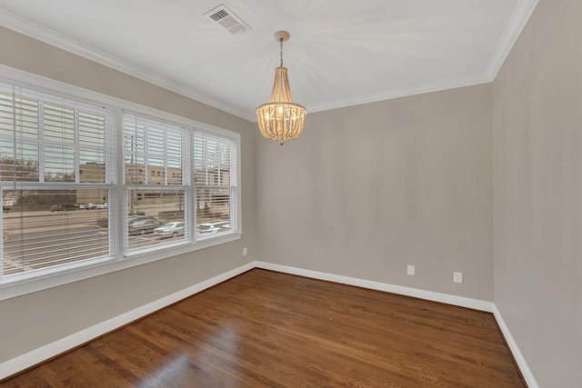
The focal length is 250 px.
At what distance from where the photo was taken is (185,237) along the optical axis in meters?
3.32

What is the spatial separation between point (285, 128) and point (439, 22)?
1472mm

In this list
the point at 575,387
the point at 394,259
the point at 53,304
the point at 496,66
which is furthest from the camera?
the point at 394,259

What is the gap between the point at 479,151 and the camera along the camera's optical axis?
2855 mm

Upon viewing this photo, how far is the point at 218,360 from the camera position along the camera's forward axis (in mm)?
2064

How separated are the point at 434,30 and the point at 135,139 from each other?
3065mm

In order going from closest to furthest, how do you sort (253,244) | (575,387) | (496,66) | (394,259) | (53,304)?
(575,387) < (53,304) < (496,66) < (394,259) < (253,244)

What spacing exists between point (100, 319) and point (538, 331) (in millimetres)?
3557

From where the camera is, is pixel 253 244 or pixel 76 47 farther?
pixel 253 244

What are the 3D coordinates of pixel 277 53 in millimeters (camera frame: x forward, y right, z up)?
(2418, -128, 1369)

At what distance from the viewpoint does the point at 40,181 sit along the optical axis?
2.06 m

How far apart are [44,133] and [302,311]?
3.01 m

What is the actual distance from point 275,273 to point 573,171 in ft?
12.2

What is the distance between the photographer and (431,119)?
3.11 m

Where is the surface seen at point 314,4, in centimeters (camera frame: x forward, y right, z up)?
(178, 17, 135)

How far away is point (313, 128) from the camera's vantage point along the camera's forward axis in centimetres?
391

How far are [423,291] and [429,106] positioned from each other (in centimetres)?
234

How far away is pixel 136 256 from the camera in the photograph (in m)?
2.69

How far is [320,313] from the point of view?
9.40 ft

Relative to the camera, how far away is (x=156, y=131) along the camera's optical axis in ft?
9.66

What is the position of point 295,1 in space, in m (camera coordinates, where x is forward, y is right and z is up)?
(1.75, 0.03, 1.35)

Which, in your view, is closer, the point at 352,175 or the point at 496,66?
the point at 496,66

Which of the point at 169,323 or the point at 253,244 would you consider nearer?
the point at 169,323
